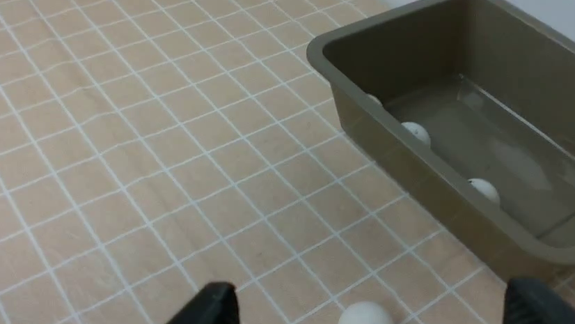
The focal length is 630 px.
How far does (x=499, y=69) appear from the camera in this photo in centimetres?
62.8

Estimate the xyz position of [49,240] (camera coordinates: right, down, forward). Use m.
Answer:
(-0.184, 0.061, 0.516)

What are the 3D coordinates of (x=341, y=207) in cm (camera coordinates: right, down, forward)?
(4.6, 4.0, 53.9)

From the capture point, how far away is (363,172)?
57.0 cm

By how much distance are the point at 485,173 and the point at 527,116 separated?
0.10m

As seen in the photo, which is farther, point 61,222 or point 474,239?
point 61,222

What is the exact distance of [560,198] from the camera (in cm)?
54.5

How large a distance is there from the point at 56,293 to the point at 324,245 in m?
0.20

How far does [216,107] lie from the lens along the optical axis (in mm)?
631

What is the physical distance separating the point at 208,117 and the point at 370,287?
241 millimetres

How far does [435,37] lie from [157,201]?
0.32 meters

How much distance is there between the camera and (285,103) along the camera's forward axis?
0.64 metres

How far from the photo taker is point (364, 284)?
0.48 metres

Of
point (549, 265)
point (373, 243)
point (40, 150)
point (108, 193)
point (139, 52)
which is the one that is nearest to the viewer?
point (549, 265)

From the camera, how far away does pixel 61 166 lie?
57.2 cm

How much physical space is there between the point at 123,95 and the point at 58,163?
0.10 m

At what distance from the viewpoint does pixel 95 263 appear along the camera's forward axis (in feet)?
1.64

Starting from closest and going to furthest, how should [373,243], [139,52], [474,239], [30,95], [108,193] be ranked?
[474,239]
[373,243]
[108,193]
[30,95]
[139,52]

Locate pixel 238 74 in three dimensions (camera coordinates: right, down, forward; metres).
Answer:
(-0.051, -0.092, 0.671)

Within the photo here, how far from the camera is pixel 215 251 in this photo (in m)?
0.51

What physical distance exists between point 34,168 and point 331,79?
267mm

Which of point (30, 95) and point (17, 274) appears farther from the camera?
point (30, 95)

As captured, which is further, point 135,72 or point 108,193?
point 135,72
